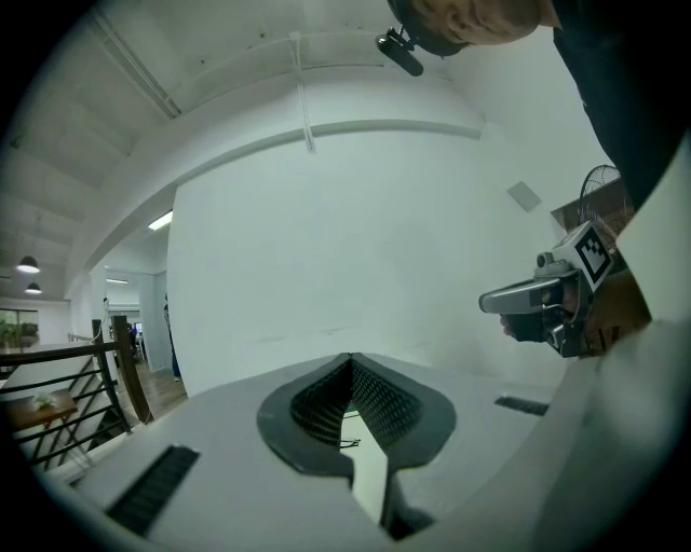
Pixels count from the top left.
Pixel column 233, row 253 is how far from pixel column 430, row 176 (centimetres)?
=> 110.6 centimetres or so.
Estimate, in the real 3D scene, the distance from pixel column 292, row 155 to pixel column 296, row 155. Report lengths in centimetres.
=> Around 2.6 centimetres.
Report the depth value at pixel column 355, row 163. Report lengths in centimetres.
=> 76.3 centimetres.
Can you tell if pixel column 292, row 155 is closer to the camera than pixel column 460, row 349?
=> No
